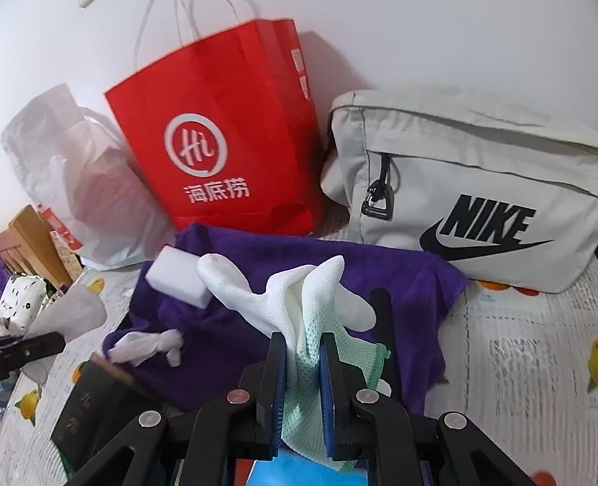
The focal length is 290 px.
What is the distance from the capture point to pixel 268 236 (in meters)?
0.342

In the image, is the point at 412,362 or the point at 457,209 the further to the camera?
the point at 457,209

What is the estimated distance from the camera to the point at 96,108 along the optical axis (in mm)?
405

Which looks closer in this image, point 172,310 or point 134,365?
point 134,365

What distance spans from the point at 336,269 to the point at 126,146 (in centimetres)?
49.7

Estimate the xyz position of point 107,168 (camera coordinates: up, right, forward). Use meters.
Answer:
(0.123, -0.296, 0.362)

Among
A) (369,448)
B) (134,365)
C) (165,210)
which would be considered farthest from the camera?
(165,210)

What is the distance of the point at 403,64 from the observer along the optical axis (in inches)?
11.68

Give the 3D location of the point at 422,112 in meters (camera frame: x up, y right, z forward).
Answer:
(0.119, 0.109, 0.222)

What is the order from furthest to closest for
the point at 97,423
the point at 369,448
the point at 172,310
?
the point at 172,310 > the point at 97,423 > the point at 369,448

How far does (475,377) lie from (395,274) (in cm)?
13.1

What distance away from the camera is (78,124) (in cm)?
29.2

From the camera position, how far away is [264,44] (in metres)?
0.223

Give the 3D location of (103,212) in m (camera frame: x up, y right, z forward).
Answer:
(0.052, -0.288, 0.351)

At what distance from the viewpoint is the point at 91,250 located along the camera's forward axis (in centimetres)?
37.3

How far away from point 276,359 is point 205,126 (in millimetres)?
276

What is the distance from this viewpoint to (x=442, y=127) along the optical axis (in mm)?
221

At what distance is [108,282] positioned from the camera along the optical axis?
1.372ft

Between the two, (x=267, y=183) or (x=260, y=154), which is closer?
(x=260, y=154)

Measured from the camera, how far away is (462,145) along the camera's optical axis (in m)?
0.217

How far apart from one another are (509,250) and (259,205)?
285 millimetres

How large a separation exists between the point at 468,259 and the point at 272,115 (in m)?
0.241

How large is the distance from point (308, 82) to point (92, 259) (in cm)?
43.2
